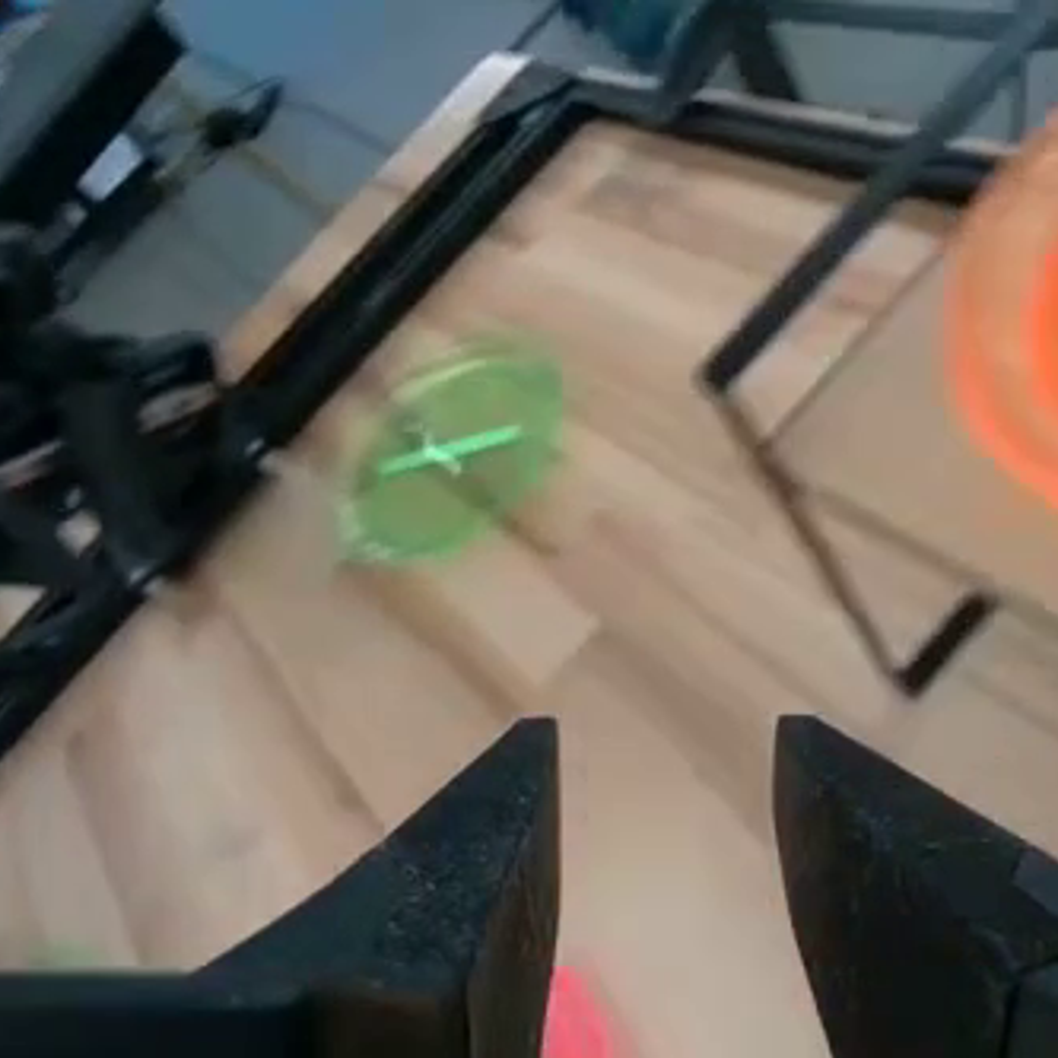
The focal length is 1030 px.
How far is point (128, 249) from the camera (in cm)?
331.1
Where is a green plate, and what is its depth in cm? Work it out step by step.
Pixel: (455, 459)
Edges: (397, 560), (521, 349)
Apparent size = √((521 - 397)² + (560 - 349)²) = 245 px
Real size ≈ 14.3 cm
Distance from the camera = focal length · real size / apparent size = 1030 · 14.3 / 245 = 60.1 cm
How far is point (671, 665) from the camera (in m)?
0.428
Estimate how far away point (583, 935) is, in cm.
38.5
